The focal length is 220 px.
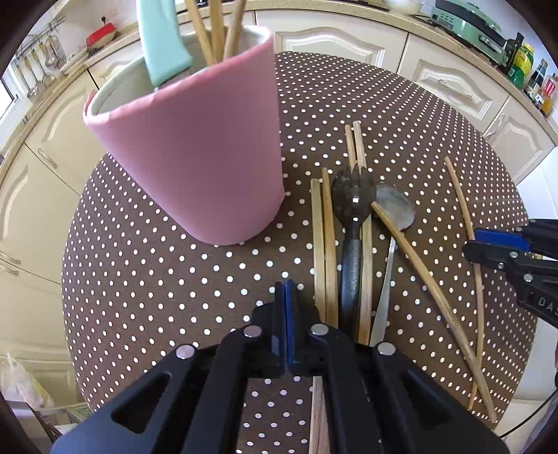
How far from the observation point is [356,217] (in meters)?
0.135

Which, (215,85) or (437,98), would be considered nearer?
(215,85)

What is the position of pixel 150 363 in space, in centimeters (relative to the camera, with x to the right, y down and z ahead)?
(-9.0, 8.9, 10.7)

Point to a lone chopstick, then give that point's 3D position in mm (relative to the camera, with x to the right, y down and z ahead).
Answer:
[460,199], at (166, -32, 145)

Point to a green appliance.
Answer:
(464, 21)

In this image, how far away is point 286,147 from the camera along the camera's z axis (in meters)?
0.167

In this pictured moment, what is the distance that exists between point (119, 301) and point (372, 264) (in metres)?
0.185

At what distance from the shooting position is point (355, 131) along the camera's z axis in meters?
0.170

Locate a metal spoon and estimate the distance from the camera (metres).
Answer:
(396,209), 0.140 metres

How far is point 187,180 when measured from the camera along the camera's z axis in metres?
0.076

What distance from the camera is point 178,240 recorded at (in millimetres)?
139

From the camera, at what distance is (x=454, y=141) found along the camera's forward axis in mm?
177

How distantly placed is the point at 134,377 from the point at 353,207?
0.656ft

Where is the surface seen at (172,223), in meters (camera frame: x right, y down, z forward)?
(-0.079, -0.008, 0.144)

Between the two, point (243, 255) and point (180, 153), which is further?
point (243, 255)

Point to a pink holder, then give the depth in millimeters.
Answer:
(195,157), 66 millimeters

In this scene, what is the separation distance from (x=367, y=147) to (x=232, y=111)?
14.6 cm

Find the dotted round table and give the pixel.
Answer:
(157,279)

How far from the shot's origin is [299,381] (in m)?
0.105

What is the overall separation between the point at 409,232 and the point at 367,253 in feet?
0.142

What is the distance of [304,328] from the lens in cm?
8.4

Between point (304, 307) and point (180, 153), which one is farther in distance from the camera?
point (304, 307)

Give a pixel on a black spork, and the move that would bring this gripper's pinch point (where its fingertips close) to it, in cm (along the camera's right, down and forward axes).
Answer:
(352, 195), offset (5.0, -6.1, 0.9)
